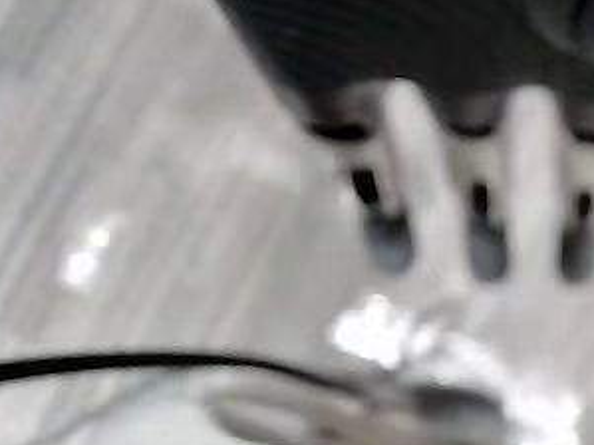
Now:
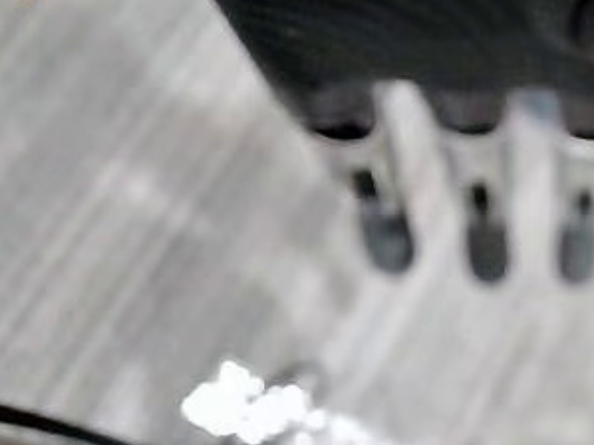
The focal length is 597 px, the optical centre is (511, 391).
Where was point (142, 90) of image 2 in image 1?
hidden
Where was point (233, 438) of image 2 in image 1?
[376, 361]
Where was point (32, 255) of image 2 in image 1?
[196, 197]
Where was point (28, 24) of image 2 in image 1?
out of view
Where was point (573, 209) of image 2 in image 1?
on the gripper
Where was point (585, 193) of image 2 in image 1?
on the gripper
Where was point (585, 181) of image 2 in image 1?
on the gripper
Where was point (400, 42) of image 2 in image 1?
on the gripper
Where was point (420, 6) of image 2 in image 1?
on the gripper
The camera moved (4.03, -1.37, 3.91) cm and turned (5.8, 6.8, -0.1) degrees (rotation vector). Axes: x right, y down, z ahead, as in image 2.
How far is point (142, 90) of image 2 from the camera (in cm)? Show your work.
In image 1: hidden, so can't triangulate
Estimated depth ~ 53.3 cm
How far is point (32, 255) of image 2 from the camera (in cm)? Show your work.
In image 1: (196, 197)
Lens distortion: small
Without the rotation = (196, 197) rotated by (-5.8, -6.8, 0.1) degrees = (110, 250)
Disparity in x = 110 - 32 = 78 px
Pixels from centre = 110 - 511 = -401 px
Depth = (focal length * move right - pixels from centre * move ahead) / disparity = (597 * 4.03 - (-401) * 3.91) / 78 = (2405.91 - (-1567.91)) / 78 = 3973.82 / 78 = 50.9 cm
